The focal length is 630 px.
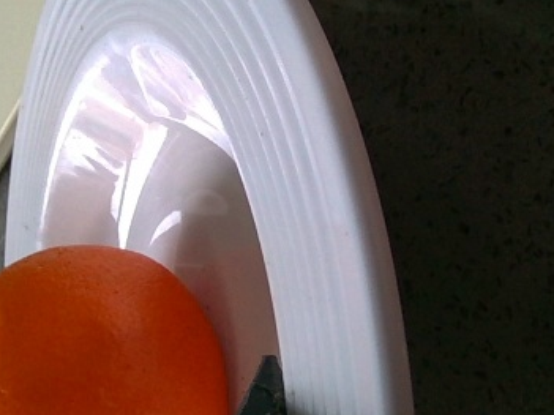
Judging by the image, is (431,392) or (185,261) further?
(185,261)

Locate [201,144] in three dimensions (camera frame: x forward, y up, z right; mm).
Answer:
(154, 15, -19)

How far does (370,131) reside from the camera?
0.469ft

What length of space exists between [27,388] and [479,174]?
0.328 ft

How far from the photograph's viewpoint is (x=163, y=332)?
0.14m

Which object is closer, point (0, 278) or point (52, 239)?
point (0, 278)

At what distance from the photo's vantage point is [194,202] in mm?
160

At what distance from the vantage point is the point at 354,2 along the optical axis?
14.9cm

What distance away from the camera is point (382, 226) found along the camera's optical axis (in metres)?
0.07

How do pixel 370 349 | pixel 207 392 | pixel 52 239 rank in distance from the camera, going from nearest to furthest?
1. pixel 370 349
2. pixel 207 392
3. pixel 52 239

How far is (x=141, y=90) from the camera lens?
0.516ft

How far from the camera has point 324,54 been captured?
7.1 centimetres

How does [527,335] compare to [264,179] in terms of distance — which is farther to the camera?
[527,335]

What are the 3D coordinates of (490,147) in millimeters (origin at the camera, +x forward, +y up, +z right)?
(125, 12, 42)

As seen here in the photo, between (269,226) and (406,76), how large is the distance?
0.226 ft

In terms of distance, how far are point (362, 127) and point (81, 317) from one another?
0.247ft

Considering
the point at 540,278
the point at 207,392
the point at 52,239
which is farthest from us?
the point at 52,239

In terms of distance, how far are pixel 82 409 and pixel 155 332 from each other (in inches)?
0.87

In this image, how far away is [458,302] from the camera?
0.13 m

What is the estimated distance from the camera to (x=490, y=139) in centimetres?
12.5

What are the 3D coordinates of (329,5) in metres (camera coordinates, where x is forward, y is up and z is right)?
(0.153, 0.049, 0.012)

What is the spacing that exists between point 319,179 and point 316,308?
15 mm

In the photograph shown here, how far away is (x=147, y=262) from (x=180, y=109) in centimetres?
3.8
